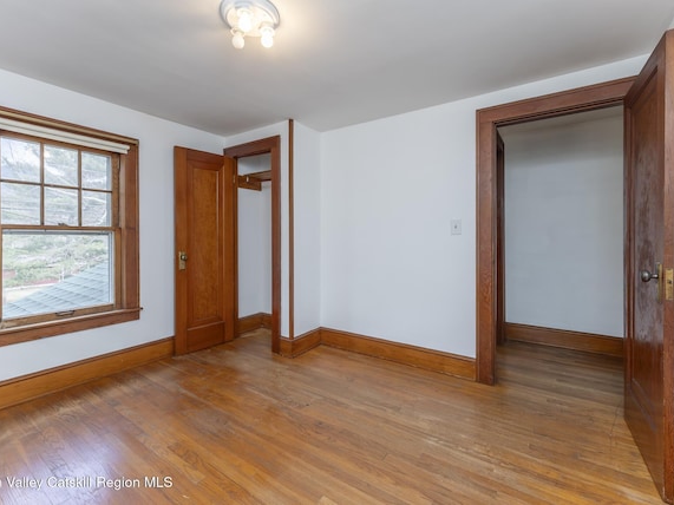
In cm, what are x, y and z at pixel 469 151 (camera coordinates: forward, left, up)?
(265, -109, 84)

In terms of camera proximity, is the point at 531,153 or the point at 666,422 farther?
the point at 531,153

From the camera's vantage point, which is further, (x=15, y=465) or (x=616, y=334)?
(x=616, y=334)

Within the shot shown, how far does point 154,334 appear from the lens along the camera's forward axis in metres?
3.01

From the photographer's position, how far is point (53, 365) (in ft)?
7.75

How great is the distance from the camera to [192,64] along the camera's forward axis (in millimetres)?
2075

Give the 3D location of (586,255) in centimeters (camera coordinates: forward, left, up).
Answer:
(328, -252, -3)

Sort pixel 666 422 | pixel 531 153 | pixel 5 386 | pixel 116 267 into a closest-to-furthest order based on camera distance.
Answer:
pixel 666 422 → pixel 5 386 → pixel 116 267 → pixel 531 153

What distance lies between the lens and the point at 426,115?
2.84m

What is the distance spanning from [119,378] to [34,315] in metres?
0.78

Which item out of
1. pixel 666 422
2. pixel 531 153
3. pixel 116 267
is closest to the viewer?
pixel 666 422

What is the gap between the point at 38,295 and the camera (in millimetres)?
2356

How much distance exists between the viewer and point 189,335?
10.4 ft

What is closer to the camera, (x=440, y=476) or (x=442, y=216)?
(x=440, y=476)

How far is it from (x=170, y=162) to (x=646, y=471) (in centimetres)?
408

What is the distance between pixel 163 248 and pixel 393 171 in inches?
94.2

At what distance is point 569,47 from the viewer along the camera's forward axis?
1963mm

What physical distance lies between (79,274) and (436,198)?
3.12 meters

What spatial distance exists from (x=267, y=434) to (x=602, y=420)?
6.86 ft

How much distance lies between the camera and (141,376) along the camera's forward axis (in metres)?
2.61

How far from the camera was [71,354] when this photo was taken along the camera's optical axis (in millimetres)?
2454

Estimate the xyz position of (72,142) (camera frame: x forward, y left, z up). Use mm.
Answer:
(2441, 2096, 873)

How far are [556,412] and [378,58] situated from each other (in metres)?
2.60
